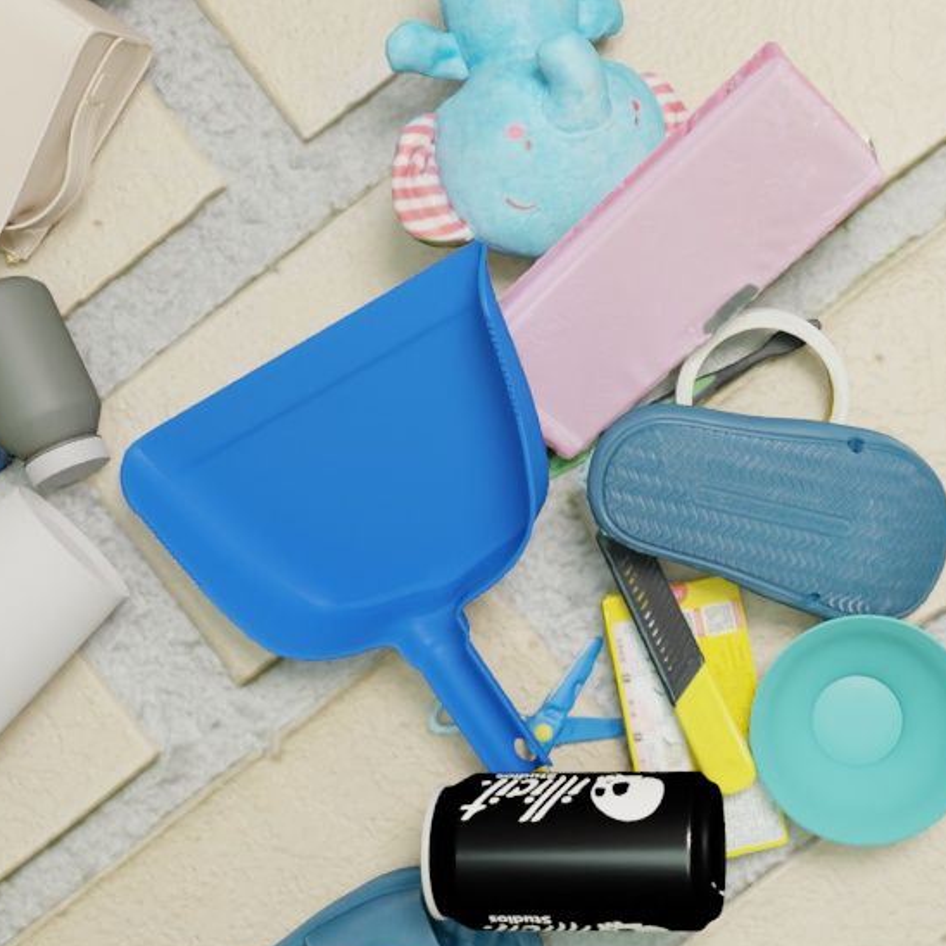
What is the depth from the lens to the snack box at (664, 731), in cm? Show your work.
Opposite edges: (676, 585), (731, 857)
True size parallel to the image plane ≈ 15.2 cm
Size in pixels = sqrt((731 - 676)^2 + (857 - 585)^2) = 278 px
Focal length ≈ 1580 px
Distance from the camera = focal length * true size / size in pixels = 1580 * 15.2 / 278 = 86.4 cm
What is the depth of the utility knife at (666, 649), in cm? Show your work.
Opposite edges: (622, 544), (731, 795)
True size parallel to the image plane ≈ 14.6 cm
Size in pixels = sqrt((731 - 622)^2 + (795 - 544)^2) = 274 px
Distance from the camera = focal length * true size / size in pixels = 1580 * 14.6 / 274 = 84.2 cm
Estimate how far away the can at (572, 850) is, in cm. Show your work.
Opposite edges: (421, 850), (726, 850)
True size parallel to the image plane ≈ 15.7 cm
Size in pixels = 726 - 421 = 305 px
Distance from the camera = focal length * true size / size in pixels = 1580 * 15.7 / 305 = 81.3 cm
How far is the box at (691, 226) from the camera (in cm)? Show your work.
Opposite edges: (531, 395), (837, 110)
True size parallel to the image plane ≈ 21.6 cm
Size in pixels = sqrt((837 - 531)^2 + (395 - 110)^2) = 418 px
Distance from the camera = focal length * true size / size in pixels = 1580 * 21.6 / 418 = 81.6 cm
